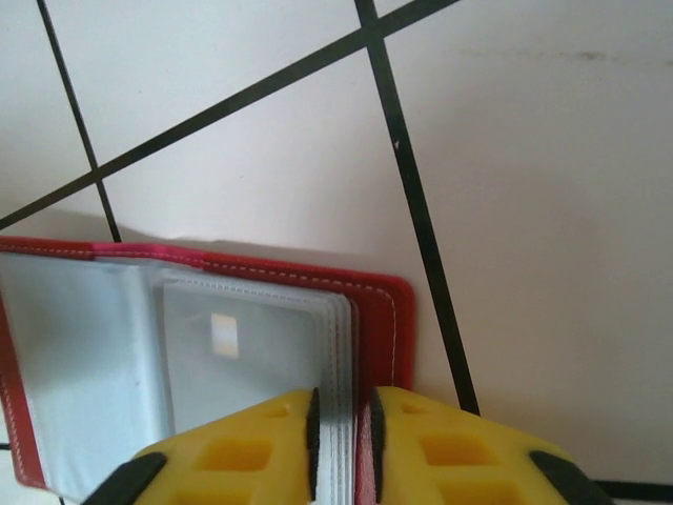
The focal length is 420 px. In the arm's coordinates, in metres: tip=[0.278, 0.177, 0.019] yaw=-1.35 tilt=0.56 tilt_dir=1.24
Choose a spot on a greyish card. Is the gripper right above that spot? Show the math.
Greyish card: at (247, 358)
Where the gripper would land: (353, 401)
Gap right in the image ~ -0.028 m
Gap up in the image ~ 0.006 m
Image right, in the arm's axes = (cos(yaw), sin(yaw)) = (cos(-1.35), sin(-1.35)) = (0.219, -0.976)
Image up, in the arm's axes = (-sin(yaw), cos(yaw)) = (0.976, 0.219)
Move = gap right * image right + gap up * image up = -0.028 * (0.219, -0.976) + 0.006 * (0.976, 0.219) = (0.000, 0.029) m
Goal = tip + move = (0.278, 0.177) + (0.000, 0.029) = (0.278, 0.206) m
Length of the move = sqrt(0.000**2 + 0.029**2) = 0.029 m
Lined up (within 0.02 m)? 0.029 >= 0.02, so no
